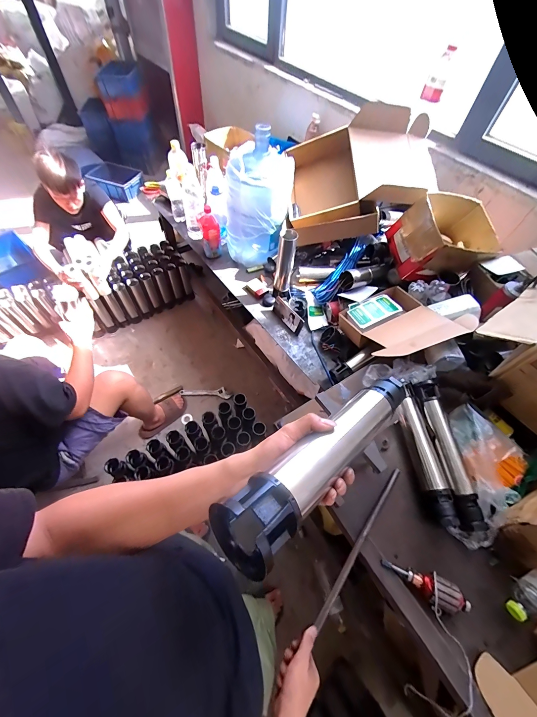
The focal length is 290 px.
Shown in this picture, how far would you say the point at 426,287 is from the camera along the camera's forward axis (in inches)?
39.22

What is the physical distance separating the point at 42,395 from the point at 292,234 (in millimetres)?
963

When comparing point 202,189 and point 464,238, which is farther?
point 202,189

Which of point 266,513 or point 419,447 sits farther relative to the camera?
point 419,447

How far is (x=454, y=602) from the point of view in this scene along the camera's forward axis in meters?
0.593

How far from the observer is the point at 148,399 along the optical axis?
1.243 meters

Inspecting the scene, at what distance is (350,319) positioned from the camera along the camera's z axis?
41.14 inches

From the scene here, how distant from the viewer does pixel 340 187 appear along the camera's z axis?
131.2 cm

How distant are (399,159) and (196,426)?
4.643ft

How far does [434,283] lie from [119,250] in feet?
5.597

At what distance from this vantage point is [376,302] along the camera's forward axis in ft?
3.517

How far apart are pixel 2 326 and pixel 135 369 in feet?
2.498

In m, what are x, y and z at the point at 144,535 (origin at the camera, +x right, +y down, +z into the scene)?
(-0.141, 0.201, 0.328)

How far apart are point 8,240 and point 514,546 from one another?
10.068ft

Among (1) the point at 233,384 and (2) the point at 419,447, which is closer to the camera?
(2) the point at 419,447

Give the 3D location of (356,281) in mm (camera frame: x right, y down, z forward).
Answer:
(346, -301, 1133)

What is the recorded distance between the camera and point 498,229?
128.9cm

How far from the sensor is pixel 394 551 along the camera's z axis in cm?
67.2

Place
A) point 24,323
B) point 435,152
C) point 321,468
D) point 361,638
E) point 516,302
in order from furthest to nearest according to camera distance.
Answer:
point 24,323, point 435,152, point 361,638, point 516,302, point 321,468

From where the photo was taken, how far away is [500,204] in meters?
1.263

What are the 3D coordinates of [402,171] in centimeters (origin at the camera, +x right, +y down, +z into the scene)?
(58.5, -81.4, 125.4)

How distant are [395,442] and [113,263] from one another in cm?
172.5

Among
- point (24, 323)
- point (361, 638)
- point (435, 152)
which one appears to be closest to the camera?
point (361, 638)
